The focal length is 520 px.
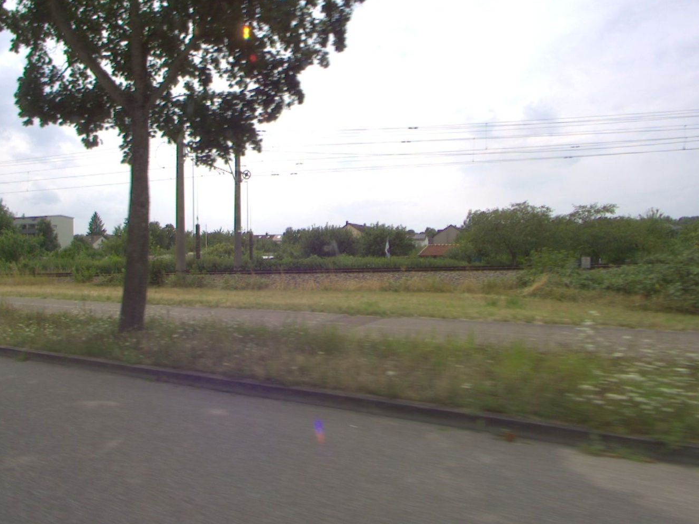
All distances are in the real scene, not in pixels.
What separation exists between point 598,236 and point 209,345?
37.9m

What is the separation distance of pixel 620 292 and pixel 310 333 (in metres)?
14.2

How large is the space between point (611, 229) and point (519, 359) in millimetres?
38696

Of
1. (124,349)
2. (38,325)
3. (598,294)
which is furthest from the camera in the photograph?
(598,294)

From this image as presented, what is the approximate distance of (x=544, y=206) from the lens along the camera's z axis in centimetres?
4268

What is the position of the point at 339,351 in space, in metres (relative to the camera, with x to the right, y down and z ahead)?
(-0.16, 1.21, 7.31)

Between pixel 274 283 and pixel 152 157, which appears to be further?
pixel 274 283

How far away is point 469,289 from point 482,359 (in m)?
14.8

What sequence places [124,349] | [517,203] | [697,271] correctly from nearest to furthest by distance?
[124,349]
[697,271]
[517,203]

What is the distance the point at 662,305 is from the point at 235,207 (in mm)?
23155

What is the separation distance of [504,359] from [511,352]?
286mm

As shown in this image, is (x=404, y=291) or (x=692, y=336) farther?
(x=404, y=291)

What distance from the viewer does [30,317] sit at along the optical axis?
1163 cm

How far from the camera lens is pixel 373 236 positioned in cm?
4830

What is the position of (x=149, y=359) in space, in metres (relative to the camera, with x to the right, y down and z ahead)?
(-2.85, 1.34, 7.14)

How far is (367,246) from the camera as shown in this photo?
4863cm

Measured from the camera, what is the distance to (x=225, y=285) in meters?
22.8

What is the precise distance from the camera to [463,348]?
762 cm

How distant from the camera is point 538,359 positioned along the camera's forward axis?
5916 millimetres

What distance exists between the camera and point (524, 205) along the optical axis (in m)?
42.9

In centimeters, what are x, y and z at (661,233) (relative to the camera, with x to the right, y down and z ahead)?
(2447, -219, 4448)

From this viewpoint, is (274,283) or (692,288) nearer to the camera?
(692,288)

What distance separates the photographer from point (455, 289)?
2155cm
